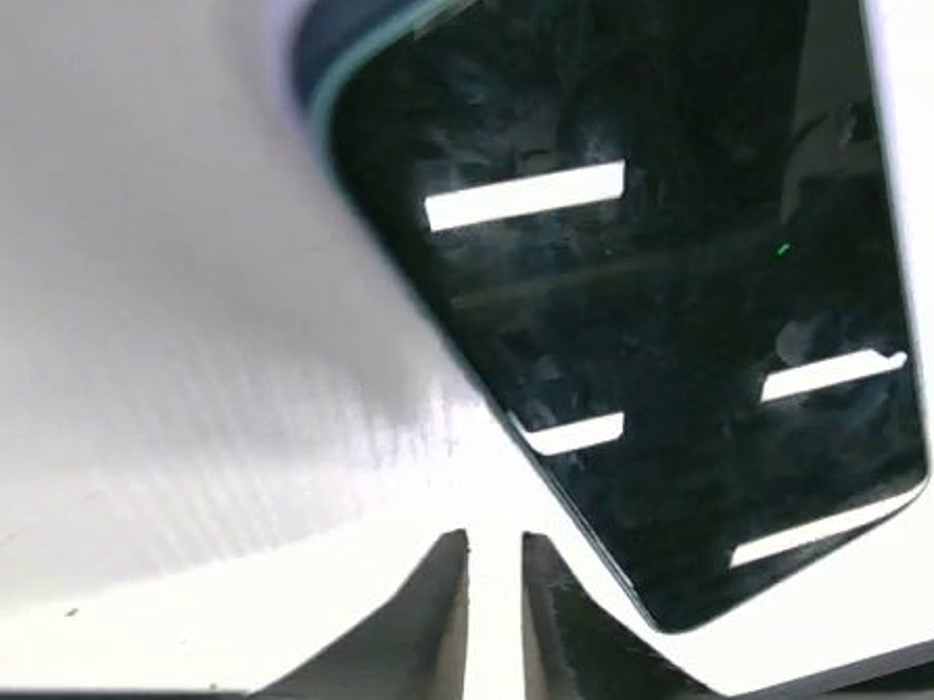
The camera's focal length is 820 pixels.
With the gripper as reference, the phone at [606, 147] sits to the right.
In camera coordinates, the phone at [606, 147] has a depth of 10.8 cm.
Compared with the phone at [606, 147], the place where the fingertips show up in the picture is lower.
